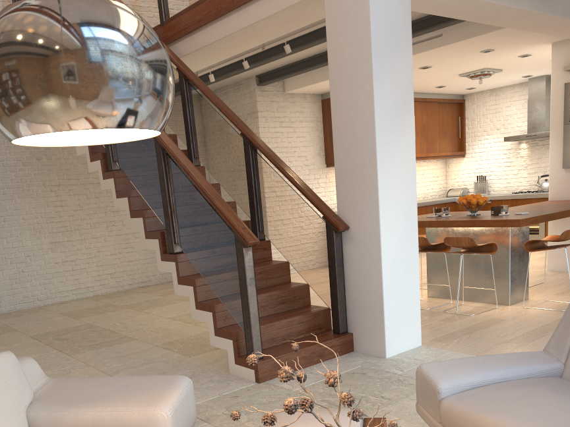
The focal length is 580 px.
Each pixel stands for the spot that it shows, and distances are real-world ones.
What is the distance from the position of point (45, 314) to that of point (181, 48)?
3.87 m

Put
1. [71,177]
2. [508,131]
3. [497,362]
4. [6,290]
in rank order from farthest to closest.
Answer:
1. [508,131]
2. [71,177]
3. [6,290]
4. [497,362]

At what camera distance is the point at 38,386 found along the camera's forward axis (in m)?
2.75

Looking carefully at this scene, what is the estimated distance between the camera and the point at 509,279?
19.3 feet

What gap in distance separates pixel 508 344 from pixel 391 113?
6.67 feet

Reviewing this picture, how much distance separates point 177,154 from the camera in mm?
4664

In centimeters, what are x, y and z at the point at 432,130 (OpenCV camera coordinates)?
(270, -148, 1109)

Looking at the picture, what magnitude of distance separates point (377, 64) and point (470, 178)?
25.9 ft

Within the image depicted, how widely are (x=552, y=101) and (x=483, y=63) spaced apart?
4.22 feet

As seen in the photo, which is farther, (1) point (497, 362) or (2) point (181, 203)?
(2) point (181, 203)

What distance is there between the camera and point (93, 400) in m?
2.56

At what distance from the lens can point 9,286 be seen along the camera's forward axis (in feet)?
26.6

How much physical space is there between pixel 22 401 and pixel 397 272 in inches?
115

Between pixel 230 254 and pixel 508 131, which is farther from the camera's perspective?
pixel 508 131

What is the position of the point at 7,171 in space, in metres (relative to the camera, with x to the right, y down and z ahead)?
(-3.87, -0.57, 8.21)

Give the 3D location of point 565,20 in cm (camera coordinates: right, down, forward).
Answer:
(276, -186, 620)

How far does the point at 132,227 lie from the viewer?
5.40 meters

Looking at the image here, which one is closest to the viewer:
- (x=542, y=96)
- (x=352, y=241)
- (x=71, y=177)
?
(x=352, y=241)

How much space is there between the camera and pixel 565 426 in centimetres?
204

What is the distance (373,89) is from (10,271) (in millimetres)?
6143

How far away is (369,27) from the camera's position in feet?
14.2

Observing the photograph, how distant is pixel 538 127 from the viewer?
10263 mm

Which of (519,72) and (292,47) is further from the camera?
(519,72)
